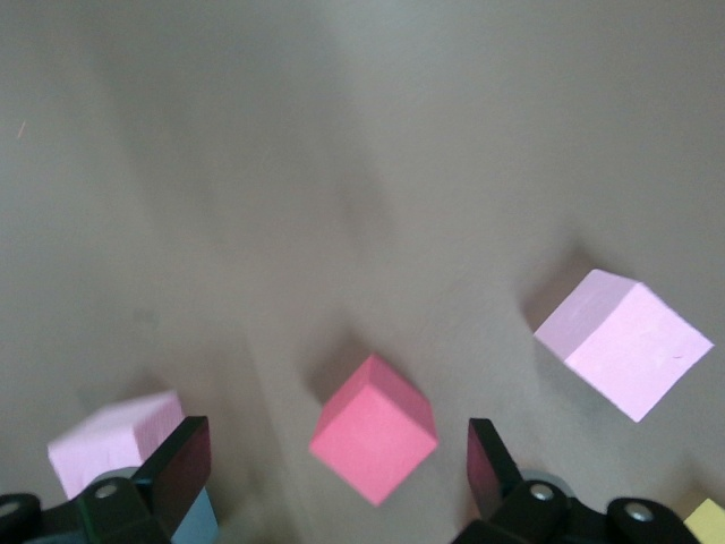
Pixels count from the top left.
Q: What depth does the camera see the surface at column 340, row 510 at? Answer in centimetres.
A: 34.5 cm
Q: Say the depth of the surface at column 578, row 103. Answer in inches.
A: 11.6 in
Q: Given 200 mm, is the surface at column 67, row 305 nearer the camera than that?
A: nope
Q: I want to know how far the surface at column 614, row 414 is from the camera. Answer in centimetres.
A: 32.1 cm
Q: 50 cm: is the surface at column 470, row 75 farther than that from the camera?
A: nope
